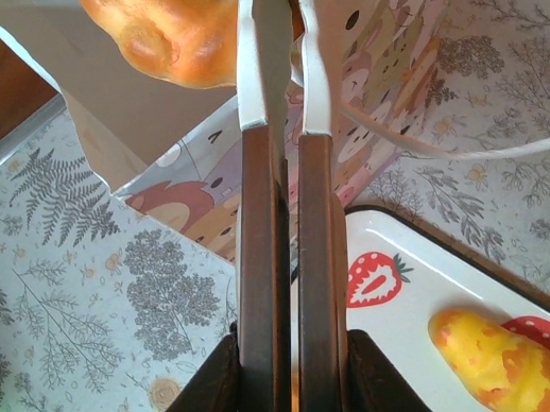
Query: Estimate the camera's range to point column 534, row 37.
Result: 16.2 inches
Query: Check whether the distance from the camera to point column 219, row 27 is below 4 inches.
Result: nope
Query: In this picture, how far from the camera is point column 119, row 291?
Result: 16.2 inches
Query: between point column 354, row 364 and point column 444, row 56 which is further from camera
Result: point column 444, row 56
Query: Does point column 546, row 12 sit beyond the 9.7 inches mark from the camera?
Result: yep
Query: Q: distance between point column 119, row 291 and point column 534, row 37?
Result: 19.3 inches
